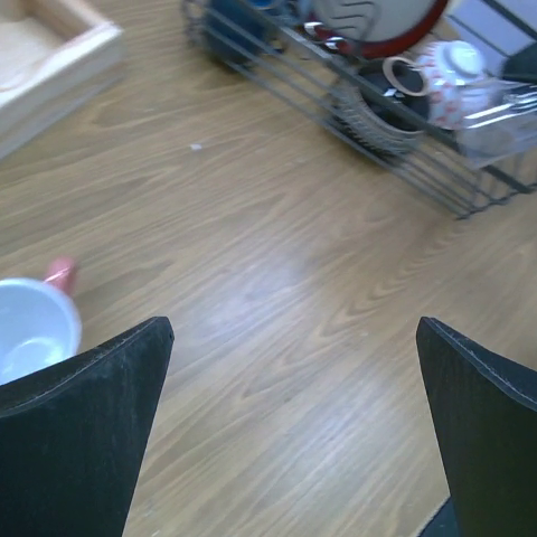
If the robot's leftward approach in the camera view was meant to end in line with the pink mug at (12, 337), which error did it make, stopped short or overshot?
Stopped short
Suppose a toy car drives from the rack at (439, 135) straight to the photo's left side. Does it have to cross the middle of the photo?
Yes
In which direction, left or right, would the rack at (439, 135) travel across the frame if it were taken away from the middle?
Right
In a 180-degree rotated copy of this photo, is the gripper to the right of the pink mug at (12, 337)?
No
